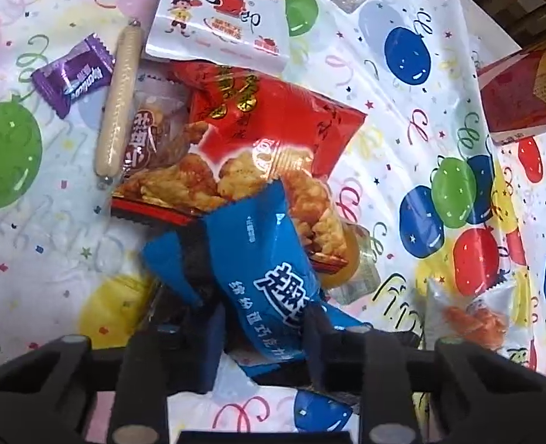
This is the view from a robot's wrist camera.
Between the blue snack packet at pixel column 269, row 273 and the white spout pouch at pixel column 217, row 12, the more distant from the lens is the white spout pouch.
The sausage stick at pixel column 120, row 106 has a depth from the camera of 7.6 in.
The range from the camera to the red chip bag at pixel column 269, row 144 is 6.3 in.
Of the spot at column 335, row 6 and the spot at column 128, row 322, the camera is farther from the spot at column 335, row 6.
Looking through the camera, the purple candy at pixel column 73, row 77 is about 7.2 in away.
Between the spot at column 256, row 85 and the spot at column 403, row 53, the one more in the foreground is the spot at column 256, row 85.
